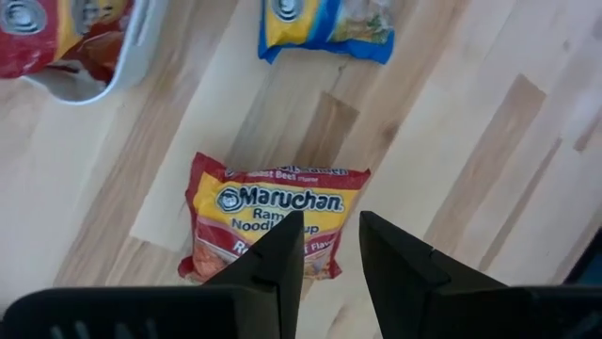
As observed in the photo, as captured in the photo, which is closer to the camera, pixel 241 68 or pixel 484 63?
pixel 241 68

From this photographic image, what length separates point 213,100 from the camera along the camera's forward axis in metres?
0.242

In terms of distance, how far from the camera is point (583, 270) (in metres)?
0.385

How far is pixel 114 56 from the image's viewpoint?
18.5cm

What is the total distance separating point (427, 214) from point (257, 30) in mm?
239

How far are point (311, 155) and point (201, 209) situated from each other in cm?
10.5

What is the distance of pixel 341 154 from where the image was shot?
278 mm

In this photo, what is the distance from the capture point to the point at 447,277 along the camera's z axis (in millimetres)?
61

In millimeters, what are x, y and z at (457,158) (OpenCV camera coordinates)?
(156, -14, 309)

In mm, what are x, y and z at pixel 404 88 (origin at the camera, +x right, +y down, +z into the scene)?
(92, -76, 278)

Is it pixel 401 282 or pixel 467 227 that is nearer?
pixel 401 282

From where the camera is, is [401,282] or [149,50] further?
[149,50]

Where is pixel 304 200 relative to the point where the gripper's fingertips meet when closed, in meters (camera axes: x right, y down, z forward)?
(-0.010, 0.002, 0.119)

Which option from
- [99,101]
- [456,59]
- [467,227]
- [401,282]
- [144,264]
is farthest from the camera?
[467,227]

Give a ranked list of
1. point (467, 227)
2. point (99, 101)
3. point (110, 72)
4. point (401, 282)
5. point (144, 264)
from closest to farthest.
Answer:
point (401, 282)
point (110, 72)
point (99, 101)
point (144, 264)
point (467, 227)

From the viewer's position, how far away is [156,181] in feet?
0.806

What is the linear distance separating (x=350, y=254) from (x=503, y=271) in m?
0.203

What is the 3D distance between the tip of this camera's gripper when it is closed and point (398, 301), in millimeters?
40

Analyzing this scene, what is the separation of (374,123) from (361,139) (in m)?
0.019

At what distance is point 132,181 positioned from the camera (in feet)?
0.791

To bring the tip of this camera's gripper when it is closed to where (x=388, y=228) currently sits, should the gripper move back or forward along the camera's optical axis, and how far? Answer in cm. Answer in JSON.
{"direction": "back", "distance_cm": 2.0}

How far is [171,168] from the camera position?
0.807 ft

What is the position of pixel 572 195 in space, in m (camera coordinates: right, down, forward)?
(0.319, 0.027, 0.357)

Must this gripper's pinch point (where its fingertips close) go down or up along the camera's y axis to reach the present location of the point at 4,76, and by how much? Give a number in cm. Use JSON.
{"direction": "up", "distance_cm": 5.7}

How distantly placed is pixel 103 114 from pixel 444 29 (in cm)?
29.4

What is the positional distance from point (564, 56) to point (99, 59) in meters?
0.416

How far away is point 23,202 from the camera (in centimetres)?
22.6
